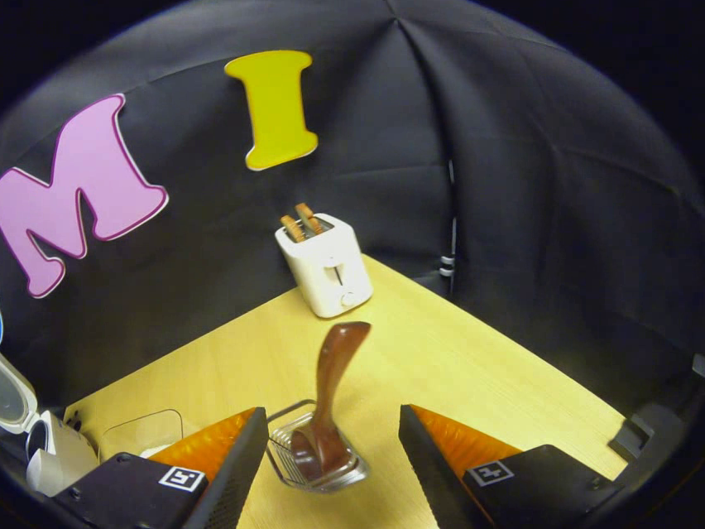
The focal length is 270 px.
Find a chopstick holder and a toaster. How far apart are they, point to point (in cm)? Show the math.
Chopstick holder: at (356, 473), depth: about 19.1 cm
Toaster: at (326, 262), depth: about 42.7 cm
Offset across the image: about 24.8 cm
Depth offset = 42.7 - 19.1 = 23.6 cm
Distance = sqrt(offset across the image^2 + depth offset^2) = sqrt(24.8^2 + 23.6^2) = 34.2 cm
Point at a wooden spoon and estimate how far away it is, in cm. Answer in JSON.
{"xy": [328, 391], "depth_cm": 18.0}
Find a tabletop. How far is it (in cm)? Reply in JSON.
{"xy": [453, 366], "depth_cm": 32.2}
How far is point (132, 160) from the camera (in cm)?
28.5
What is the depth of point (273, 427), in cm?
33.9
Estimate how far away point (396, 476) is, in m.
0.224
